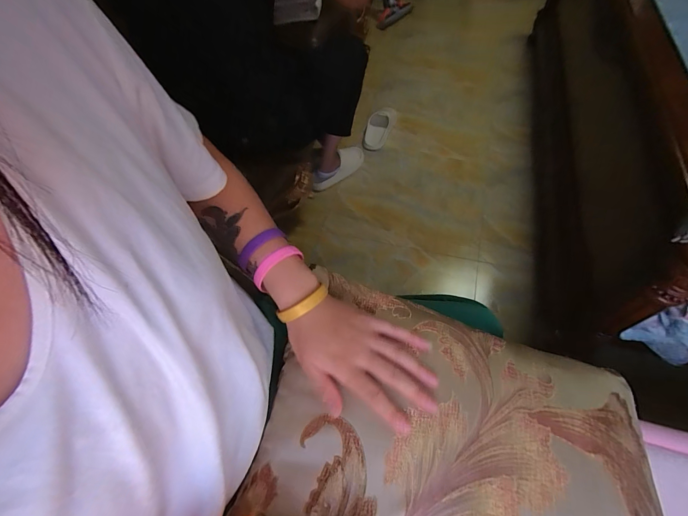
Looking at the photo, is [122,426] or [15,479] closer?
[15,479]

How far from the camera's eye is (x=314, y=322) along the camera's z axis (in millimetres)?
332

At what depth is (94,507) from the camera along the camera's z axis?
0.579 feet

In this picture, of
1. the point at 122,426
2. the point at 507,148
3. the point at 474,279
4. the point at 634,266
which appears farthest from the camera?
the point at 507,148

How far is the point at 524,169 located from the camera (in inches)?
57.12

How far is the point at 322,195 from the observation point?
1.373m

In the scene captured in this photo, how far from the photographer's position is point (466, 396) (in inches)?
12.65

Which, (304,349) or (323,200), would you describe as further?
(323,200)

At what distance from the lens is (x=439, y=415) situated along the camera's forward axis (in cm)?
30.4

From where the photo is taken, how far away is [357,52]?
1154 mm

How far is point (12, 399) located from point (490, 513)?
1.078 ft

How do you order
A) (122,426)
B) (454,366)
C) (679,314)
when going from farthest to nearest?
(679,314), (454,366), (122,426)

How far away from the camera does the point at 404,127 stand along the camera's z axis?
156.4 cm

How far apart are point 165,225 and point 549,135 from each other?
1759 mm

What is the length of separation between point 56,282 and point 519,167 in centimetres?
163.3

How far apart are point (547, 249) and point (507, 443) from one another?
1.035 m

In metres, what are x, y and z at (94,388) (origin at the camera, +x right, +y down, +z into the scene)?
(-0.129, 0.067, 0.174)

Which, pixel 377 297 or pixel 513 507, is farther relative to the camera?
pixel 377 297

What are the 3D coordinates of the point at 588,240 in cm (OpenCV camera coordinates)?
(82.1, -5.9, 109.6)

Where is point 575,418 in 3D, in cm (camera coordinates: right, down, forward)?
(24.0, 16.5, 33.9)

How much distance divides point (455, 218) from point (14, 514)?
1298mm

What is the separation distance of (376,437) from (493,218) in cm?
115.9

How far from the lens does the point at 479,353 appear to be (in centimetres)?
35.9
